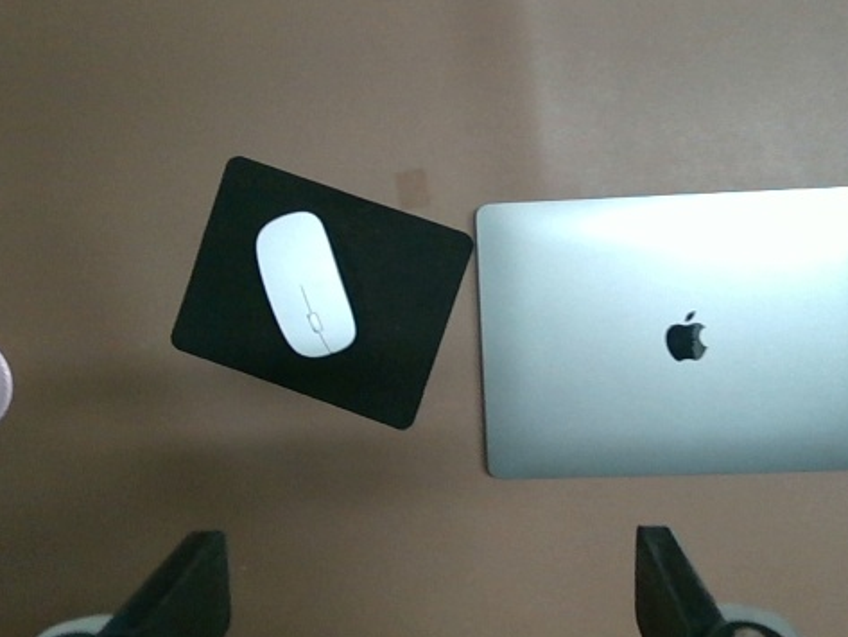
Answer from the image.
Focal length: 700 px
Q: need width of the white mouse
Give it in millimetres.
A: 56mm.
